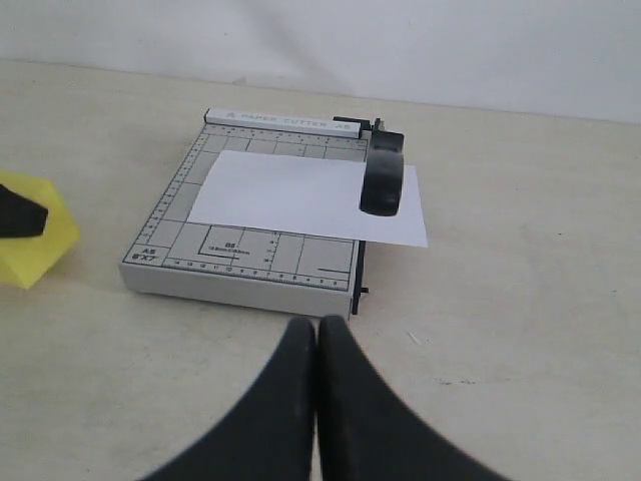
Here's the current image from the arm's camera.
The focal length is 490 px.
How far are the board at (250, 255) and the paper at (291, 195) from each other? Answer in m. About 0.080 m
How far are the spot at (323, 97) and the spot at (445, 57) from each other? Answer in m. About 0.162 m
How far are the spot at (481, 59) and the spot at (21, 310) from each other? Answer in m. About 0.543 m
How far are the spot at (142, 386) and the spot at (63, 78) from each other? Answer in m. About 0.516 m
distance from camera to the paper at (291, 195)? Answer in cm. About 44.1 cm
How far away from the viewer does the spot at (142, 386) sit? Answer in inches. About 13.5 in
